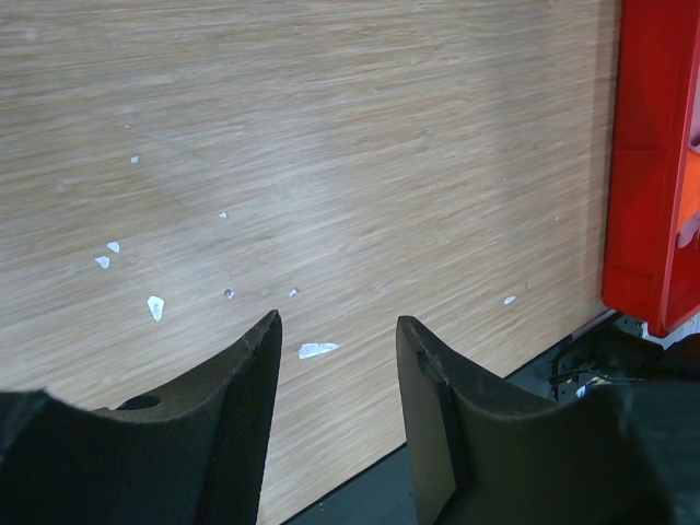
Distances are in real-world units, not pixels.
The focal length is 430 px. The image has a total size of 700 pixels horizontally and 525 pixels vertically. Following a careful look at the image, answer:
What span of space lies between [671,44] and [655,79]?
1.24 inches

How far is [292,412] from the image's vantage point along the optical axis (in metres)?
0.342

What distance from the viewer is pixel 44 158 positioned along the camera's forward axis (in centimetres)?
22.1

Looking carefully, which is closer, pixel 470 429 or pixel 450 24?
pixel 470 429

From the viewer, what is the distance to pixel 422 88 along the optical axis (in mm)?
334

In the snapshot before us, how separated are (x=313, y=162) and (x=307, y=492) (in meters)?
0.279

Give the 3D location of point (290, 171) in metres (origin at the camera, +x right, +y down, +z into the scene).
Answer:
(-0.042, -0.064, 0.294)

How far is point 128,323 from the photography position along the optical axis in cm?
26.2

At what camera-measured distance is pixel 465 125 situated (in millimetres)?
366

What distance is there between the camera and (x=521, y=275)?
457 mm

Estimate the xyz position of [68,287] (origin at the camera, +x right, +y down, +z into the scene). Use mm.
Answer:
(-160, 13, 240)

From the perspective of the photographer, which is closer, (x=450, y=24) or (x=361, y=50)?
(x=361, y=50)

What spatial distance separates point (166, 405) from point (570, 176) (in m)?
0.489

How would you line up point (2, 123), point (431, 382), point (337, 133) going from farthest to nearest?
1. point (337, 133)
2. point (2, 123)
3. point (431, 382)

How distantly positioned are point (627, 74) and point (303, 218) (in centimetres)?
39.7

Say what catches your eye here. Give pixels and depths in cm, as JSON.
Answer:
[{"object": "grained wooden table", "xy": [329, 131], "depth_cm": 30.2}]

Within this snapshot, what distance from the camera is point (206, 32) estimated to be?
0.246 metres

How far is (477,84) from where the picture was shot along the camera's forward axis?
1.190 ft
